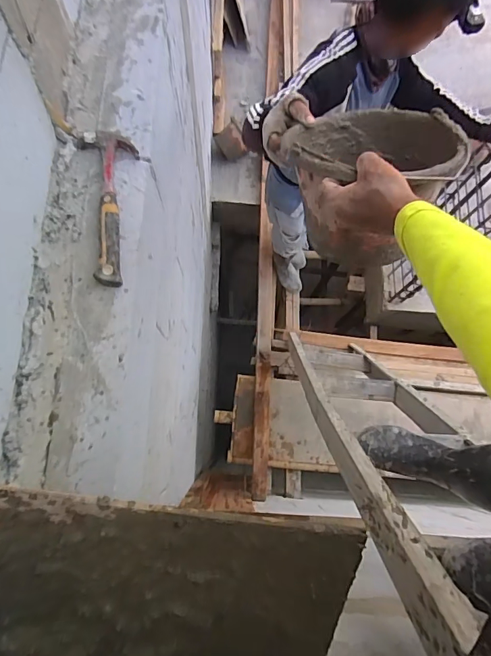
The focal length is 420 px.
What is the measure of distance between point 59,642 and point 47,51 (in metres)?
0.814

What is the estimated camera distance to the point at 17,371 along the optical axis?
612 millimetres

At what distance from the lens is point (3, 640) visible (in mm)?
504

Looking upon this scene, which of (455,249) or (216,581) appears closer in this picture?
(455,249)

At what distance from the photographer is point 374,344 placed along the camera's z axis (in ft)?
7.671

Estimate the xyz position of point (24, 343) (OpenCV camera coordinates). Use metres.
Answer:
(-0.324, 0.021, 0.618)

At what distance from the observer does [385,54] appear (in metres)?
1.038

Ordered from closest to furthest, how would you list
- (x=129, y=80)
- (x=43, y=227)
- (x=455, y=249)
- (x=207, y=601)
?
(x=455, y=249) < (x=207, y=601) < (x=43, y=227) < (x=129, y=80)

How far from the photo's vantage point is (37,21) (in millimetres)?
613

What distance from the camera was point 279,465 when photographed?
2.155 metres

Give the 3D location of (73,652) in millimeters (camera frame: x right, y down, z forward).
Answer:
(-198, 374, 499)

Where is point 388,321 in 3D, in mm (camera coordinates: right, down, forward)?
(917, -49, 2685)

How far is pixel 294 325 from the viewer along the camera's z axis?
2.352 metres

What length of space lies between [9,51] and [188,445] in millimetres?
1471

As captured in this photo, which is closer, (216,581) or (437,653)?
(216,581)

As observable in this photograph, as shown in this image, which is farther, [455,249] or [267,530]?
[267,530]

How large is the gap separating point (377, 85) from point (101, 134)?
0.758 meters

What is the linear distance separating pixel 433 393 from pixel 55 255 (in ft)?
7.046

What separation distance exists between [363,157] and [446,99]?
108.3cm

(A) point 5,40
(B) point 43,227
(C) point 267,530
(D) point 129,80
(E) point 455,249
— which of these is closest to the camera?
(E) point 455,249

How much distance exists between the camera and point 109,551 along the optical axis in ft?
1.409

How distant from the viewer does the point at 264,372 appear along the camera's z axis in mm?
2162

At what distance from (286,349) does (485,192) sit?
45.99 inches
